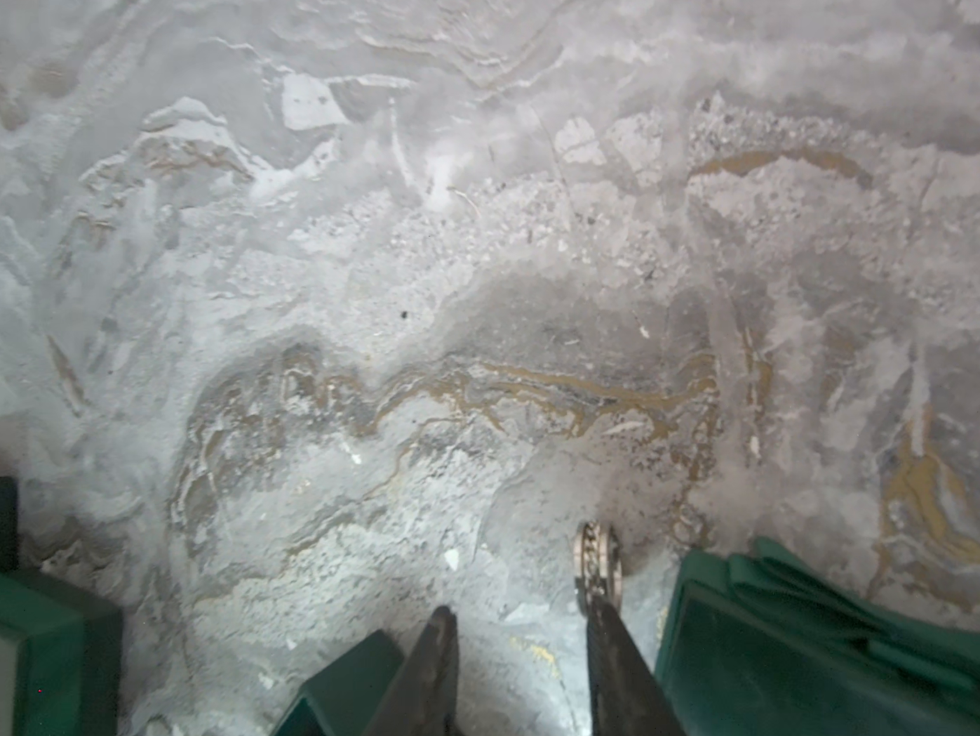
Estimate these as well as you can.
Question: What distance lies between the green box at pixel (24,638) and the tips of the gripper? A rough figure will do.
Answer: ~217 mm

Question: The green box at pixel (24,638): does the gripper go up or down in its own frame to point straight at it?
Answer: down

